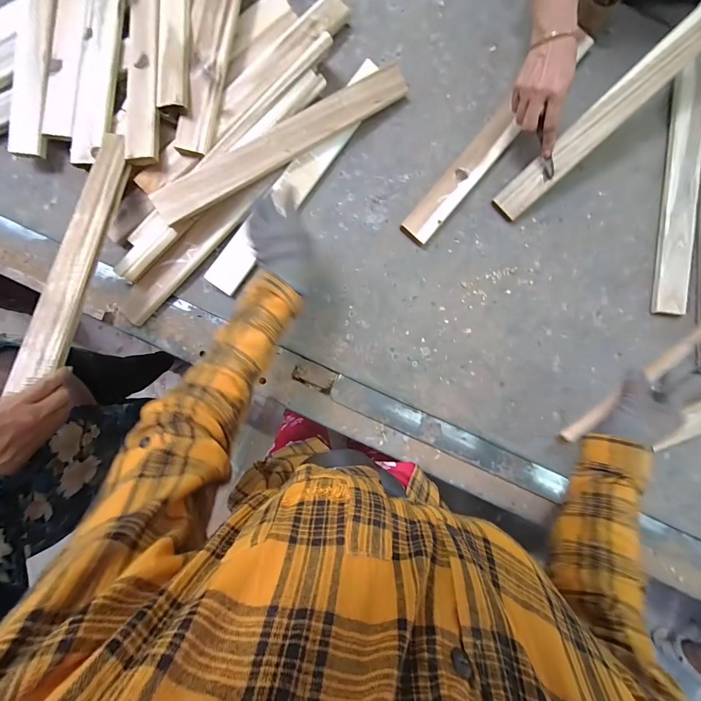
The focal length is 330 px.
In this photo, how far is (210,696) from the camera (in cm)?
13.0

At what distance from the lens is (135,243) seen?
0.514m

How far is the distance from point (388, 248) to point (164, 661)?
540mm

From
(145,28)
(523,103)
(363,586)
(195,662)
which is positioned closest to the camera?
(195,662)

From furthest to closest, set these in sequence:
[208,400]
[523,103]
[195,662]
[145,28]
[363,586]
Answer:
1. [145,28]
2. [523,103]
3. [208,400]
4. [363,586]
5. [195,662]

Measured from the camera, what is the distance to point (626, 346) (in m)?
0.564

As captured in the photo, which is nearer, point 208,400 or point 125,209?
point 208,400

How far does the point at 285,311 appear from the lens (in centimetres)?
41.6

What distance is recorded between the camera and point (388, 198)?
558 millimetres

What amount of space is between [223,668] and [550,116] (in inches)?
26.81

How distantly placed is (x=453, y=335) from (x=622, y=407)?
0.244m

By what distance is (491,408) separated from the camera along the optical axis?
22.29 inches

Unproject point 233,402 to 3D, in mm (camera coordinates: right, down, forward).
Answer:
(-128, 57, 356)

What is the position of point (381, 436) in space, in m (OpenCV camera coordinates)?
(0.053, 0.147, 0.556)

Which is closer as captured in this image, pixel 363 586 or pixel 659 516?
pixel 363 586

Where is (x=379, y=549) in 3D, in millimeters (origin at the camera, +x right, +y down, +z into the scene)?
(17, 121, 197)

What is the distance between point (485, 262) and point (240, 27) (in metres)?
0.572

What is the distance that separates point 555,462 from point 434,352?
0.277 meters

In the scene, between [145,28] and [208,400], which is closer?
[208,400]

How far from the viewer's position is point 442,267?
0.559 meters

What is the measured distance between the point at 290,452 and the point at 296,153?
1.637 feet

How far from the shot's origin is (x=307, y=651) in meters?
0.145

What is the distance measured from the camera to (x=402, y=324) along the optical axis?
0.556 meters
